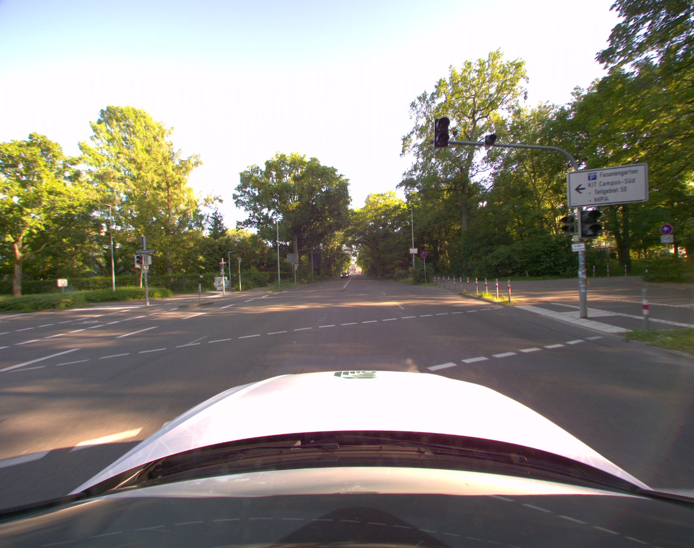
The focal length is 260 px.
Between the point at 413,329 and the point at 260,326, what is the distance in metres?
4.75

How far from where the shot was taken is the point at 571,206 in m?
7.33

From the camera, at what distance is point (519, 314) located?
8.60m

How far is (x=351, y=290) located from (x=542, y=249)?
1695cm

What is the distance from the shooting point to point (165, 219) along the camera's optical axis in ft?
82.2

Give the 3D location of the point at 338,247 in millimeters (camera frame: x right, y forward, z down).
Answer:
(-3892, 77963, -7264)

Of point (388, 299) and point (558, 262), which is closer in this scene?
point (388, 299)

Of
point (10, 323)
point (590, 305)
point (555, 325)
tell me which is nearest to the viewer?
point (555, 325)

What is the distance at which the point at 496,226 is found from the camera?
3461 cm

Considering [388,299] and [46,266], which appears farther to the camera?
[46,266]

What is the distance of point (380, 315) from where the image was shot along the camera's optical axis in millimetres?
9152

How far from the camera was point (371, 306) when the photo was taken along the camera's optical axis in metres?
11.5

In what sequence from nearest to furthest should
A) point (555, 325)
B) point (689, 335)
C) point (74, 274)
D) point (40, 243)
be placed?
point (689, 335) < point (555, 325) < point (40, 243) < point (74, 274)

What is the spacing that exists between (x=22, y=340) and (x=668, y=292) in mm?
24389

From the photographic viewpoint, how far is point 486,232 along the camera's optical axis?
93.1 feet

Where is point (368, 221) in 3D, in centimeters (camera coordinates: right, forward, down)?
(336, 5149, -1006)

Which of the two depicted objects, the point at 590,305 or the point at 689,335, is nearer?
the point at 689,335

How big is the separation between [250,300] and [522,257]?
24.1 metres

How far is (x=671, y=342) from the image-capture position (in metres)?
4.81

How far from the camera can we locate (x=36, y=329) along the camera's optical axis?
33.8 ft

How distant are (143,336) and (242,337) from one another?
3531 mm

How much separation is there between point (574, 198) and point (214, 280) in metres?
31.3

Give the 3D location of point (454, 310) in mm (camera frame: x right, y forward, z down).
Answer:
(3896, 9858, 1424)
